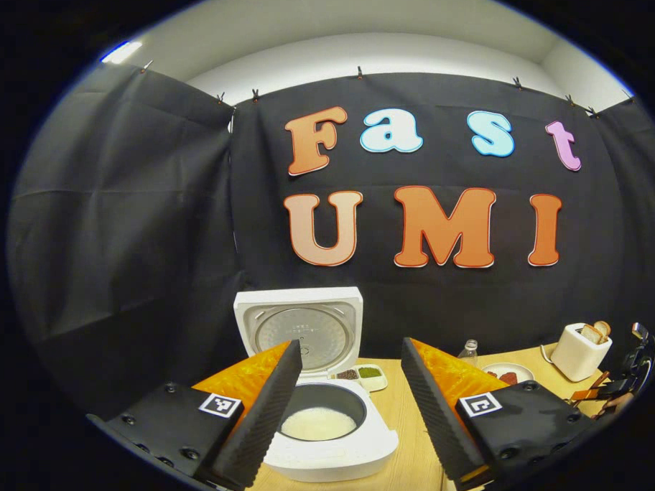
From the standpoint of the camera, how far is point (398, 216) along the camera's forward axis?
0.791 meters

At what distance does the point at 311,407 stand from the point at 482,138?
1.149m

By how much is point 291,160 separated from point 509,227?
949mm

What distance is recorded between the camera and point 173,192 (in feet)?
2.406

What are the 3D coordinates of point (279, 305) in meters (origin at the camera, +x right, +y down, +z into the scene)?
(-0.093, 0.128, 0.415)

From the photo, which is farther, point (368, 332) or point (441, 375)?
point (368, 332)

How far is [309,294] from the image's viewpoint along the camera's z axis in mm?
414

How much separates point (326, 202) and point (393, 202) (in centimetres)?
27.1

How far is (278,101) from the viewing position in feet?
3.254

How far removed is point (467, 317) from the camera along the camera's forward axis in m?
0.689

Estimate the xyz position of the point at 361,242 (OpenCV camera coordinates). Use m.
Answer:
(0.129, -0.014, 0.862)

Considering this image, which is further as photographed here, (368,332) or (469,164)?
(368,332)

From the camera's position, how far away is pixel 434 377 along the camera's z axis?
3.36 inches

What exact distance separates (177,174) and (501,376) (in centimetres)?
145.2

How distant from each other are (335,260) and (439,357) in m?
0.823

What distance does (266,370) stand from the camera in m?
0.104

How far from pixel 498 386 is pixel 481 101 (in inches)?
42.90

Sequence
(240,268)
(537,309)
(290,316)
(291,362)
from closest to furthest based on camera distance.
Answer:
(291,362) → (290,316) → (537,309) → (240,268)

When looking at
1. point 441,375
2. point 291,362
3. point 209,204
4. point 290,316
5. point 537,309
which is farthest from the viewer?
point 209,204

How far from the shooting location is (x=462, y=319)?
0.698 m

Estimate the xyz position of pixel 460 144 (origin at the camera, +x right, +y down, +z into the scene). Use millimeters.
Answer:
(479, -434, 671)

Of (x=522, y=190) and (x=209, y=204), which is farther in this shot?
(x=209, y=204)

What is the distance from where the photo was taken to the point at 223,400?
65 mm
